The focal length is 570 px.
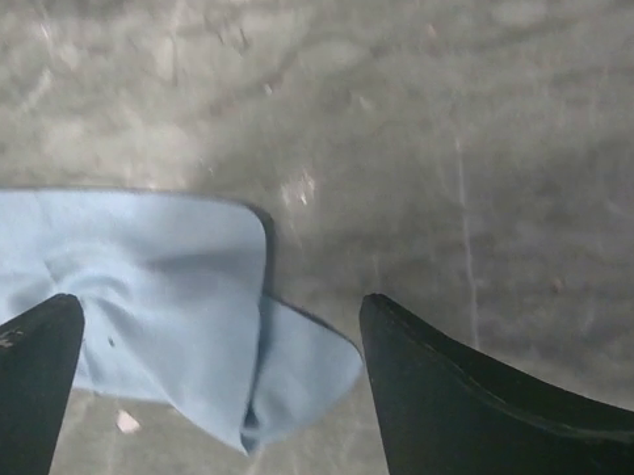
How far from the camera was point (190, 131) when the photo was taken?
0.483 ft

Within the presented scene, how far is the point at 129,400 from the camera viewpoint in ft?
0.626

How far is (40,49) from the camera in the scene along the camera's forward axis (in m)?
0.146

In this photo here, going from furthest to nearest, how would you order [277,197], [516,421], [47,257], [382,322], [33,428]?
[47,257] → [277,197] → [382,322] → [33,428] → [516,421]

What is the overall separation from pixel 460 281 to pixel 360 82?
0.182ft

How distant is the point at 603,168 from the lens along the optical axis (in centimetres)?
13.2

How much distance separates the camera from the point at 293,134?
0.467 feet

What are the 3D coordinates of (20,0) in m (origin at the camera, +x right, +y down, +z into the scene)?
(-0.079, -0.064, 0.142)

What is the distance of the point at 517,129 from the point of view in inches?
5.20

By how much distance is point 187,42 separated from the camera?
0.138m

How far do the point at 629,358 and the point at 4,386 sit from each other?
140mm

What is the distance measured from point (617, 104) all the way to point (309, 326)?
91 millimetres

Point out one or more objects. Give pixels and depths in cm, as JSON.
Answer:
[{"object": "light blue cloth", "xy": [117, 286], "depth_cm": 17.1}]

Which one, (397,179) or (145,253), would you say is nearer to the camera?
(397,179)

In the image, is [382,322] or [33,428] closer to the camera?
[33,428]

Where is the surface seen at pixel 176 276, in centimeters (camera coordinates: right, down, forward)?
(-4.2, 1.2, 16.6)

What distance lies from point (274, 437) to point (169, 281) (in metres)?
0.061

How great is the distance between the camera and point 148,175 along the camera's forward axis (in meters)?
0.155
